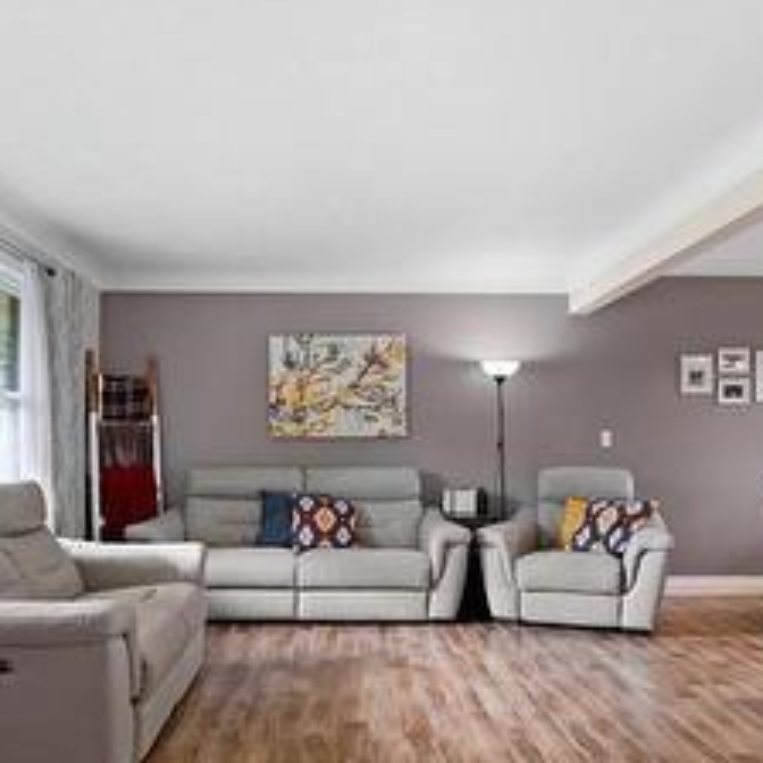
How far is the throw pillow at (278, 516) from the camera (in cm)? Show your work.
Endpoints: (277, 490), (273, 547)
Physical size ≈ 39.1 cm
Apparent size = sqrt((277 - 273)^2 + (547 - 490)^2) = 57 px
Focal length ≈ 910 px
Depth = focal length * physical size / apparent size = 910 * 39.1 / 57 = 624.2 cm
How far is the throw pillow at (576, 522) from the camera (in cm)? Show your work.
Endpoints: (579, 495), (567, 550)
Physical size ≈ 36.6 cm
Apparent size = sqrt((579 - 567)^2 + (550 - 495)^2) = 56 px
Depth = focal length * physical size / apparent size = 910 * 36.6 / 56 = 594.8 cm
